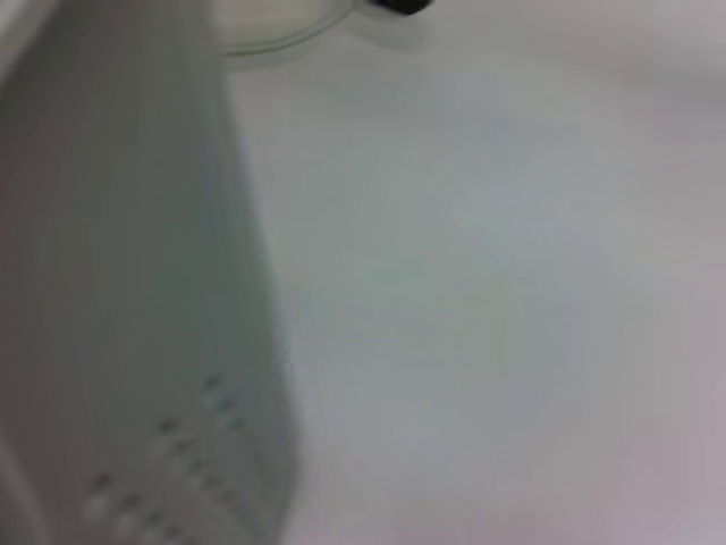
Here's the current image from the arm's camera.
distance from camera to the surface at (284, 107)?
Estimated at 29.9cm.
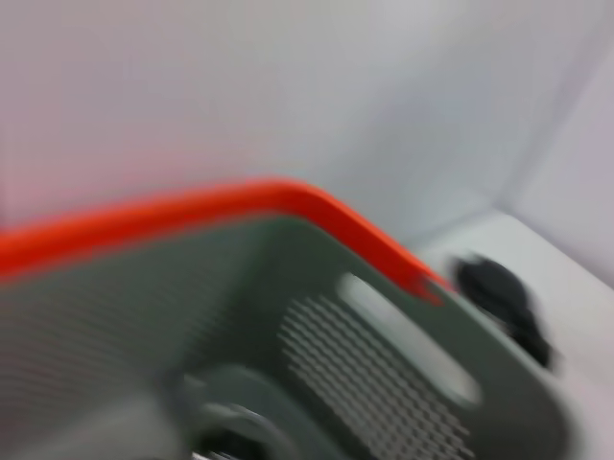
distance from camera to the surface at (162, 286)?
Estimated at 41.6cm.
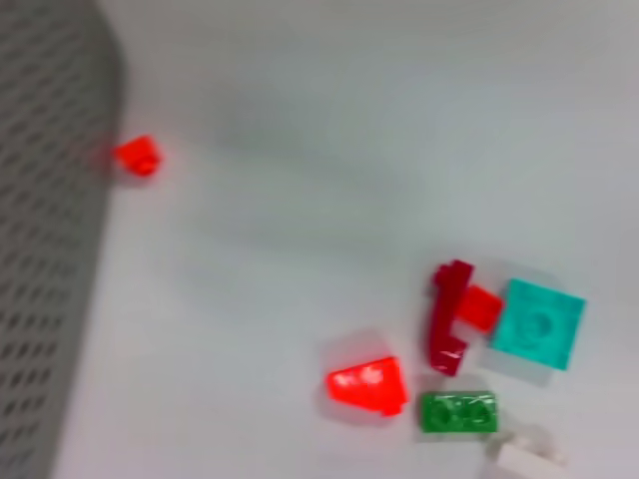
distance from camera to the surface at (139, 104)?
Estimated at 29.7cm.
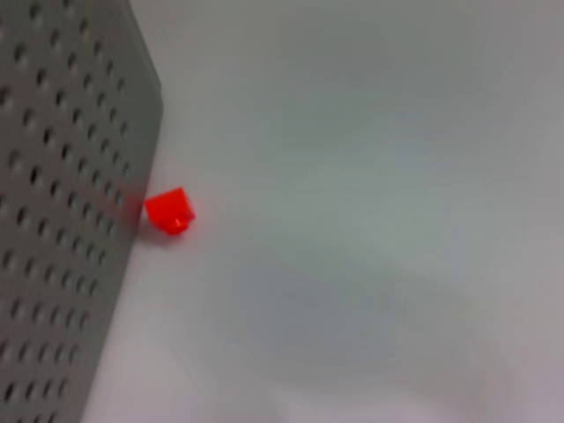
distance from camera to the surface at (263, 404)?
Estimated at 19.9cm.
